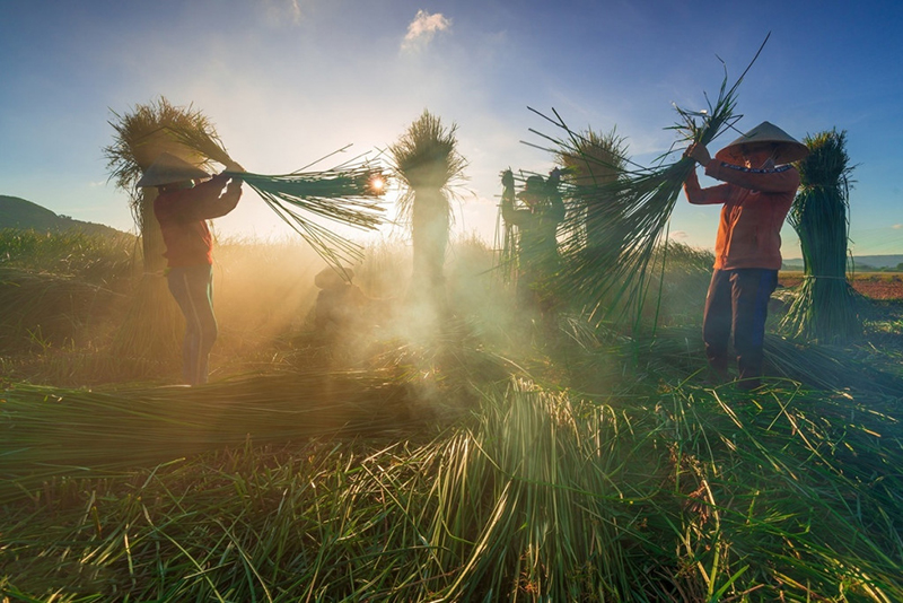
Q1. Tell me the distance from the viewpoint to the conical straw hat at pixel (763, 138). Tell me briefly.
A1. Maybe 248 centimeters.

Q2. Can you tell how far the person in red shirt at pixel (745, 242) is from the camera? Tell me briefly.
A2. Estimated at 249 centimeters.

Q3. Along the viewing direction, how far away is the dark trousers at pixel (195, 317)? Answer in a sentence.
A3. It's roughly 293 centimeters from the lens.

